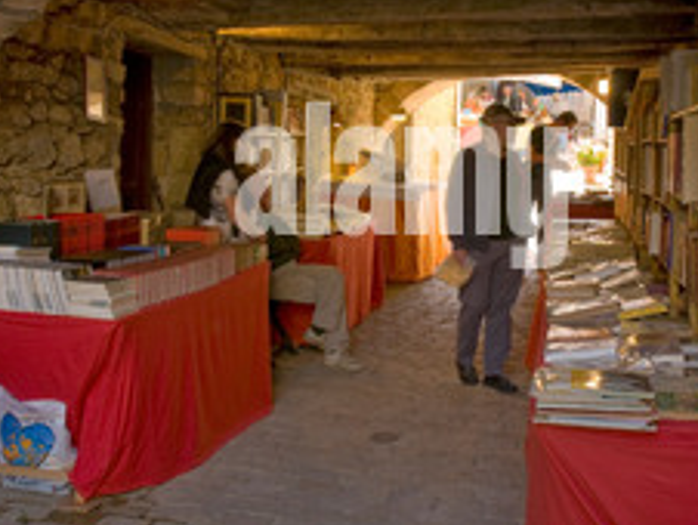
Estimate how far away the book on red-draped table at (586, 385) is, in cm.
227.3
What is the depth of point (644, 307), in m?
3.529
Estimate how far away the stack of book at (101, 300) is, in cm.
307.4
